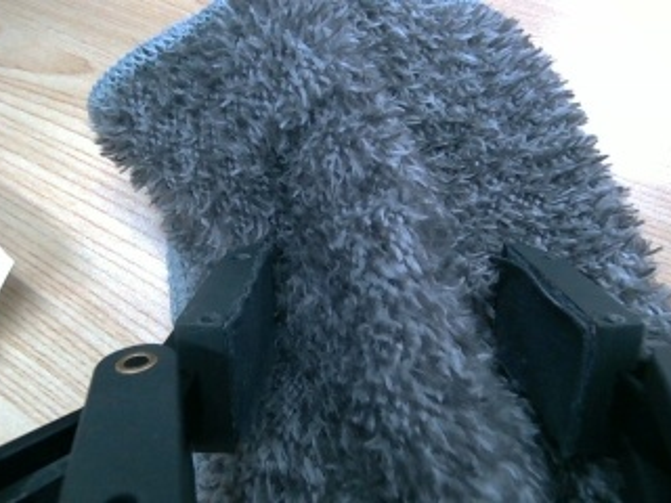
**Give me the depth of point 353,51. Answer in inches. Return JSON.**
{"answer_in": 3.9}

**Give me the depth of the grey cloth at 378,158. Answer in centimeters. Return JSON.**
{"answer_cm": 8.8}

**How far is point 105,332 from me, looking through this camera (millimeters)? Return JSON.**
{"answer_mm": 117}

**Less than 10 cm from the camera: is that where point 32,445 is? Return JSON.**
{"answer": true}

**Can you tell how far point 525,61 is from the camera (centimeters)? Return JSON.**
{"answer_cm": 11.0}

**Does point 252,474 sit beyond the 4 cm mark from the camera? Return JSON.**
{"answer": true}

